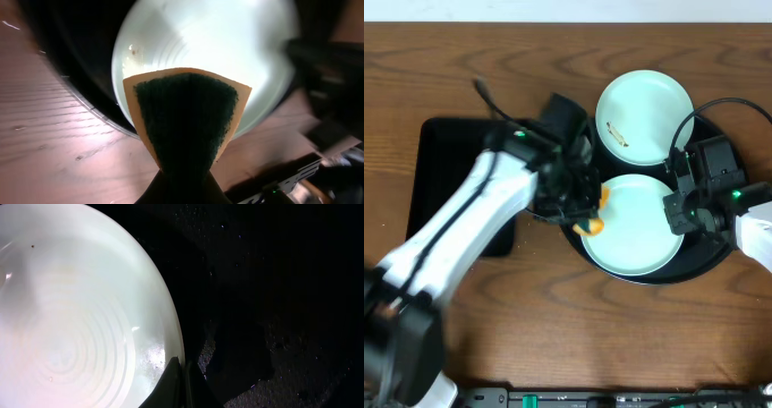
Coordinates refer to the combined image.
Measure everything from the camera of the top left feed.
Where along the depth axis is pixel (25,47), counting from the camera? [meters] 0.138 m
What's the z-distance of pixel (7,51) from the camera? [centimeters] 13.5 cm
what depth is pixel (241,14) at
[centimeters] 19.3 cm
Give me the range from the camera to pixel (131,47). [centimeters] 16.5 cm
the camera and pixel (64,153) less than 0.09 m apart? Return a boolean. false
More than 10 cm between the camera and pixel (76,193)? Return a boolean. true
